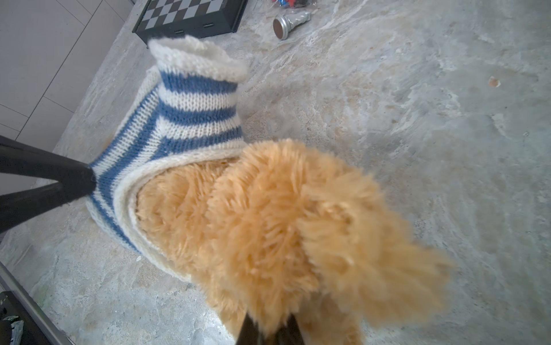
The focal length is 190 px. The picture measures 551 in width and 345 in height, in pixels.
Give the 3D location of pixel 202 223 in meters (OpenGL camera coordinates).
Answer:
(-0.034, -0.019, -0.105)

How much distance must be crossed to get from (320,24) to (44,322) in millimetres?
599

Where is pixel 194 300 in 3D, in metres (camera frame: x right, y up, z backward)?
(-0.082, -0.124, -0.225)

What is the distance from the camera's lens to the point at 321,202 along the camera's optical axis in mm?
65

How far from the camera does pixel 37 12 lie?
462mm

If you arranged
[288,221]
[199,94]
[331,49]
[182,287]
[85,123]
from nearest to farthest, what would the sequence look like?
1. [288,221]
2. [199,94]
3. [182,287]
4. [331,49]
5. [85,123]

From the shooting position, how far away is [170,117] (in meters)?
0.103

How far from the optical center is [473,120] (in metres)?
0.180

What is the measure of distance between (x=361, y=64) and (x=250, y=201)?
0.824 feet

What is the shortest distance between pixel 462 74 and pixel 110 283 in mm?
489

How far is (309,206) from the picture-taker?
67 mm

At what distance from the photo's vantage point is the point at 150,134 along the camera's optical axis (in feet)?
0.361

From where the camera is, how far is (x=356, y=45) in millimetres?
250

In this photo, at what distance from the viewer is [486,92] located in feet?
0.601

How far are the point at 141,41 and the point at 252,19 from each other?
0.317m

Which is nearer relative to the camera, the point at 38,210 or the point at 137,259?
the point at 38,210

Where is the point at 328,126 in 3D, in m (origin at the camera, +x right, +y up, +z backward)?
(0.075, 0.065, -0.230)

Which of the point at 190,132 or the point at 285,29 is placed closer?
the point at 190,132

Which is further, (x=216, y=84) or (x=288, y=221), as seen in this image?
(x=216, y=84)

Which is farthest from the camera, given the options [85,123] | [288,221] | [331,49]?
[85,123]

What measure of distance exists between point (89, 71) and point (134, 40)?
0.181 m

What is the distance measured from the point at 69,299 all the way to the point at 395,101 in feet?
1.708

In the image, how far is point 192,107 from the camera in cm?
9.9
